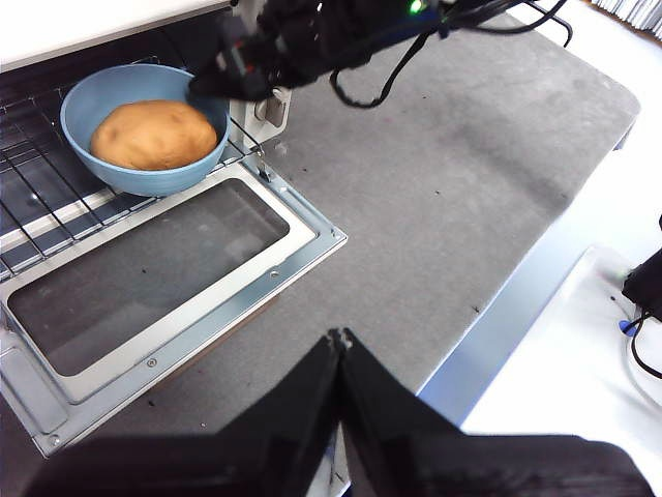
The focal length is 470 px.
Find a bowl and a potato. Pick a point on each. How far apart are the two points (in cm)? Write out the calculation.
Bowl: at (156, 183), depth ≈ 36.6 cm
Potato: at (153, 136), depth ≈ 37.2 cm
Difference across the image ≈ 3.9 cm
Depth difference = 37.2 − 36.6 = 0.6 cm
Straight-line distance = √(difference across the image² + depth difference²) = √(3.9² + 0.6²) = 3.9 cm
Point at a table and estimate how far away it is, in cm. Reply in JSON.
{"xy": [445, 176], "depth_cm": 60.8}
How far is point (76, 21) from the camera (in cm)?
30.2
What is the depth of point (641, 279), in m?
0.528
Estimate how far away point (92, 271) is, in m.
0.426
